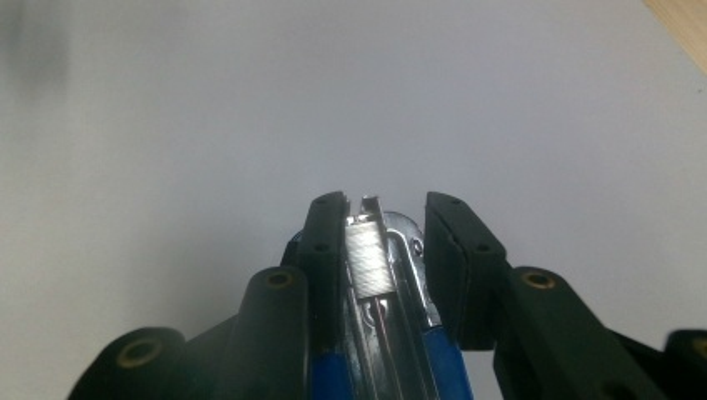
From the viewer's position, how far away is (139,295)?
141 millimetres

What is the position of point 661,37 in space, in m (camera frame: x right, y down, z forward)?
(0.184, -0.097, 0.215)

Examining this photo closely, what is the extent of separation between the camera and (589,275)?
150mm

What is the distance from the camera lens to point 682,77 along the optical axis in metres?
0.201

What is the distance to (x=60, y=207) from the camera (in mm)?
157

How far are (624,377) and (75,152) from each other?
211 mm

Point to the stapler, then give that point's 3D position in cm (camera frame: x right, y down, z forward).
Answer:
[376, 267], at (0.7, 2.1, 11.4)

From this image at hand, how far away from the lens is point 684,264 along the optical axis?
15.3 centimetres

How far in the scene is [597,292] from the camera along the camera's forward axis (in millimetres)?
146

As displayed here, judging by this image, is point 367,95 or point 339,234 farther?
point 367,95

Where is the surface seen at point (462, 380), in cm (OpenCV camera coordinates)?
(3.6, 6.0, 11.9)

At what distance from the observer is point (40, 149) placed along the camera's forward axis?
0.169m

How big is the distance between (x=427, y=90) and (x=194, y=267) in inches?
5.59

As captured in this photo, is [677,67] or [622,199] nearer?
[622,199]

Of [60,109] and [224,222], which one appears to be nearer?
[224,222]

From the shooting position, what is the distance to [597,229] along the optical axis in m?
0.159

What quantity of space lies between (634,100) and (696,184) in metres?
0.052

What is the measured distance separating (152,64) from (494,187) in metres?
0.189
